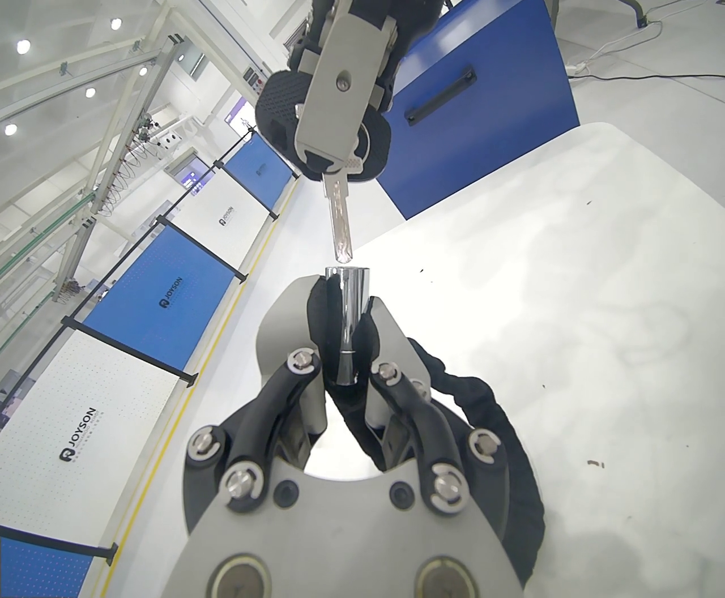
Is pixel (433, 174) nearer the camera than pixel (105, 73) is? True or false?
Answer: true
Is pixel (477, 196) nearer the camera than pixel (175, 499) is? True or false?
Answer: true
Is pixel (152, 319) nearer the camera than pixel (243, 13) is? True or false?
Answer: true
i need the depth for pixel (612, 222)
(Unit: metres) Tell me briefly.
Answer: Looking through the camera, pixel (612, 222) is about 0.31 m away.
